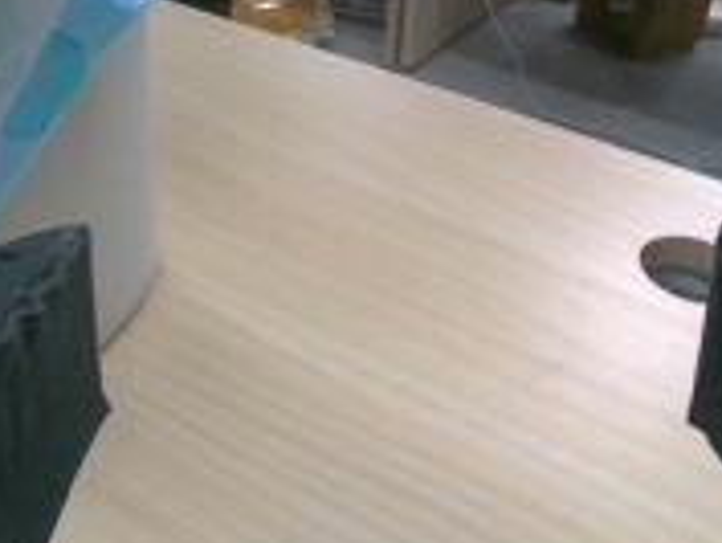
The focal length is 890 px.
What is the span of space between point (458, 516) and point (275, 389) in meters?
0.08

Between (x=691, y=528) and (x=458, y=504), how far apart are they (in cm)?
7.7

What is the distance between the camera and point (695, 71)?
1.89m

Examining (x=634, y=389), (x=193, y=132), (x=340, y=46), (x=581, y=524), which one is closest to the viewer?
(x=581, y=524)

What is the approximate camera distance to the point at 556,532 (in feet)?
0.99

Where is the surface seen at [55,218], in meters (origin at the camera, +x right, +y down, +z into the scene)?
(-0.100, -0.017, 0.284)

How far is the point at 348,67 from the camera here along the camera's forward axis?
53.7 centimetres

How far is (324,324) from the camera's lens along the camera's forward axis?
1.202 feet

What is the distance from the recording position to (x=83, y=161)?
0.934 ft

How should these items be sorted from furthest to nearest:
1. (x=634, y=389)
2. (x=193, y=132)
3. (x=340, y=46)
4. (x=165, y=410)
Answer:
(x=340, y=46) > (x=193, y=132) > (x=634, y=389) > (x=165, y=410)

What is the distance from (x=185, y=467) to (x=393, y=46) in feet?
5.18

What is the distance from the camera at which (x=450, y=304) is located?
0.38m

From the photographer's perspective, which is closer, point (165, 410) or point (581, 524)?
point (581, 524)

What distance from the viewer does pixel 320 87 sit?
513mm

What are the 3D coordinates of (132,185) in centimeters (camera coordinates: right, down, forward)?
(-8.4, -3.2, 32.0)

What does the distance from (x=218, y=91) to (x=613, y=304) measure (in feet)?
0.82

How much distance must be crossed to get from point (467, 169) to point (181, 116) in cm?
15.8

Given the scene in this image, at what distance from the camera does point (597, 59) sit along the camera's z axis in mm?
1905

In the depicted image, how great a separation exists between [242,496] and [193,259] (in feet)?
0.41

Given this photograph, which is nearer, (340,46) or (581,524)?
(581,524)

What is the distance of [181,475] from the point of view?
0.31 m

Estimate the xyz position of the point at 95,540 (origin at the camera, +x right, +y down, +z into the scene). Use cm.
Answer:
(-8.5, 8.6, 28.6)
